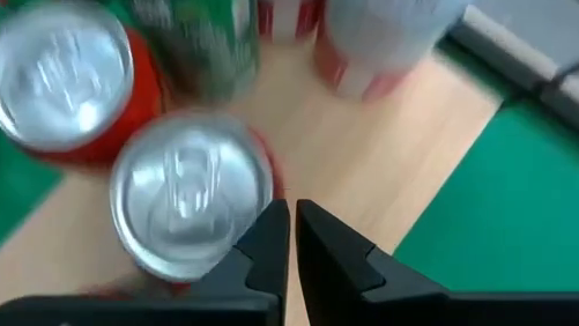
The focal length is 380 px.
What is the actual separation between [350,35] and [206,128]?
0.100m

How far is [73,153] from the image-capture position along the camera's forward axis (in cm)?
12.8

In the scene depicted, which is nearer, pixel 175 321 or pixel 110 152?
pixel 175 321

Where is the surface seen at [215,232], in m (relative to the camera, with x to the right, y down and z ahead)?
(-0.024, 0.023, 0.122)

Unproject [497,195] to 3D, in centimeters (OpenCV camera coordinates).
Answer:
(16.3, 2.6, 30.8)

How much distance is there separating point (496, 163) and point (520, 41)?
0.109m

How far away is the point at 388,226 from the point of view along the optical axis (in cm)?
25.0

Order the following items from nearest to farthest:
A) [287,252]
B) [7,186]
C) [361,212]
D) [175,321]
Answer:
[175,321] < [287,252] < [361,212] < [7,186]

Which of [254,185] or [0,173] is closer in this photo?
[254,185]

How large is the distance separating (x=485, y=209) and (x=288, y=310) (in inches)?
6.99

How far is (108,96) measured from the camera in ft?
0.428

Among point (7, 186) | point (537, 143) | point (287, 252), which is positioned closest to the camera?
point (287, 252)

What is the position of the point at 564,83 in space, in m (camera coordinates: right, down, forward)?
(0.225, -0.065, 0.322)

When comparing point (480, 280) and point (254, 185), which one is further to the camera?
point (480, 280)

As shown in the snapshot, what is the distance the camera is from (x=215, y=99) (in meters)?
0.237

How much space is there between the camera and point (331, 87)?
252 millimetres

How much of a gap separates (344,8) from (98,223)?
197mm

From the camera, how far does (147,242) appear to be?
11.8cm

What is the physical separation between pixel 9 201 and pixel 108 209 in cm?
10.6

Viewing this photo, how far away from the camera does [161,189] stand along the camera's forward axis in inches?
4.79

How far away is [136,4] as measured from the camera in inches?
5.70

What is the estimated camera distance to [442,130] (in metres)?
0.265

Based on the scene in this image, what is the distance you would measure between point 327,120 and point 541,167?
0.188 meters
